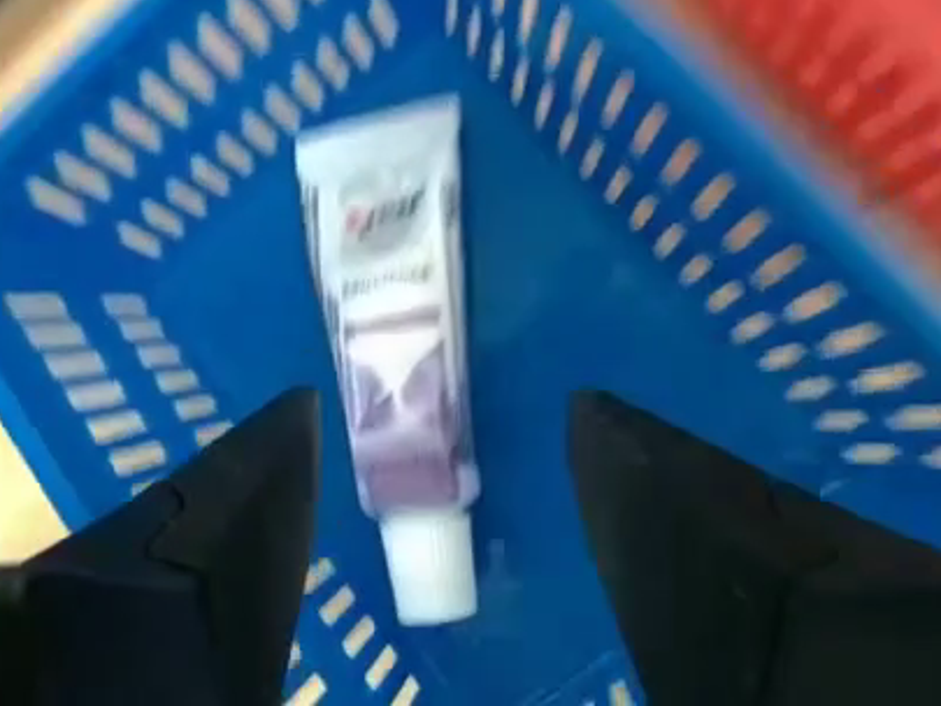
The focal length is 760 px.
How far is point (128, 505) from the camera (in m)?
0.071
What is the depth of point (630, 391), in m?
0.148
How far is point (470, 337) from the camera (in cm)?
15.5
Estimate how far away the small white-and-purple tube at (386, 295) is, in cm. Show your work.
Physical span: about 9.8 cm
Edges: (377, 113), (403, 623)
Apparent span = sqrt((403 - 377)^2 + (623 - 113)^2) = 511 px
Distance from the camera = focal length * physical span / apparent span = 760 * 9.8 / 511 = 14.6 cm
